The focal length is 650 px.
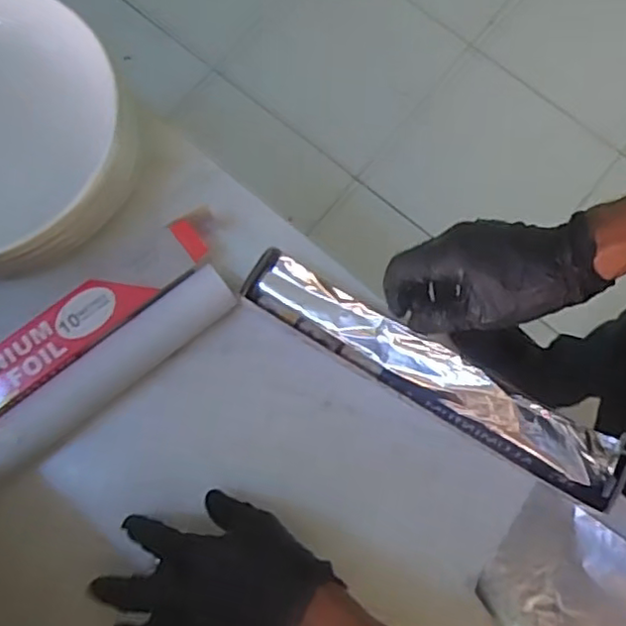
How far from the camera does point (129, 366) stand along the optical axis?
1.703 feet

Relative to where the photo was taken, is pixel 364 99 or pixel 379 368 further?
pixel 364 99

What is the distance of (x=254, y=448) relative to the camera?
52.3cm

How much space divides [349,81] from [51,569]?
3.805 ft

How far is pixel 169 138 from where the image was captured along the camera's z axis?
575 millimetres

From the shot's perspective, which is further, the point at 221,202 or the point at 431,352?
the point at 221,202

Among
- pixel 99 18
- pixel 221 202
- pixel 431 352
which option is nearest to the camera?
pixel 431 352

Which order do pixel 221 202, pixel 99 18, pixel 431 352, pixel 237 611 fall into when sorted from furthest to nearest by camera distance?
pixel 99 18 → pixel 221 202 → pixel 431 352 → pixel 237 611

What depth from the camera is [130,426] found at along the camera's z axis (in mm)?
520

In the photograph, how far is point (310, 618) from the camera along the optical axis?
0.386 m

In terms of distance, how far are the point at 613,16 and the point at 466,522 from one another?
4.394 ft

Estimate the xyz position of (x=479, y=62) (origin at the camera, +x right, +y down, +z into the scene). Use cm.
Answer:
(36.0, -54.0, 140.3)

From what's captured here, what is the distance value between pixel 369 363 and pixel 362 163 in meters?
0.975

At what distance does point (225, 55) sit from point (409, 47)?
1.301 ft

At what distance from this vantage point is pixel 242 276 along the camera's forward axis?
560mm

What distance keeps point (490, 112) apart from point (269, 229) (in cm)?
101.1

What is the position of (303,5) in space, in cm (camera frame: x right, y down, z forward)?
(-2.0, -66.5, 140.5)

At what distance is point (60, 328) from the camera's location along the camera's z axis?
50.4 centimetres

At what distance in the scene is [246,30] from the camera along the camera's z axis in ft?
4.575

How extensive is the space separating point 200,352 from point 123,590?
18.6cm

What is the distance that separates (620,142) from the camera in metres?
1.377

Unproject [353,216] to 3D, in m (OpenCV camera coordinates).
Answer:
(0.083, -0.200, 1.345)

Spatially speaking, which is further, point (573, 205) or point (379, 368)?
point (573, 205)
